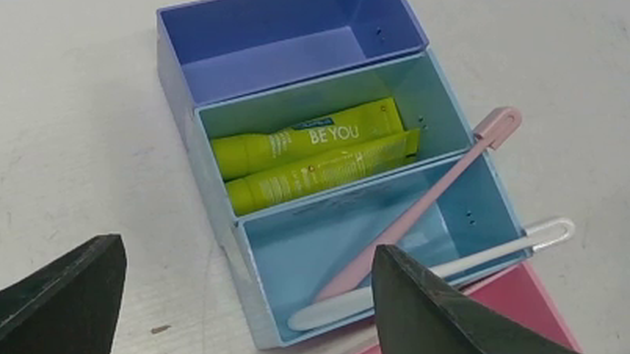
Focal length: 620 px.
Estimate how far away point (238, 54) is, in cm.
46.7
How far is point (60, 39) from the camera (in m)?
0.449
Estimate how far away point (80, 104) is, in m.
0.434
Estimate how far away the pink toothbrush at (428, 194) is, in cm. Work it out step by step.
Physical span ≈ 16.7 cm
Endpoints: (325, 298), (515, 109)
Apparent span = √((515 - 325)² + (298 - 109)²) = 268 px
Distance from the camera = focal length · physical span / apparent span = 620 · 16.7 / 268 = 38.6 cm
